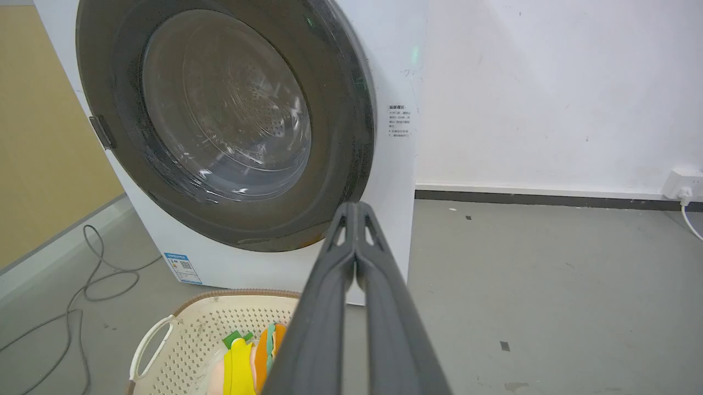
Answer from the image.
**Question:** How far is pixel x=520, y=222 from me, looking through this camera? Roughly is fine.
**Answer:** 35 in, roughly.

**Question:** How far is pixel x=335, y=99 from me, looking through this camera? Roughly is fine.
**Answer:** 14 in, roughly.

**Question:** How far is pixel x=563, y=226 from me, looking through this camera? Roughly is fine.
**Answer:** 34 in, roughly.

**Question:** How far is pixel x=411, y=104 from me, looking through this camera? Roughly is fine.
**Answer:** 15 in, roughly.

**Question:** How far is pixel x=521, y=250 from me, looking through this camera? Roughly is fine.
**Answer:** 31 in, roughly.

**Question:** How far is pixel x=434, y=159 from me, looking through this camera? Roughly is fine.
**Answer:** 37 in, roughly.

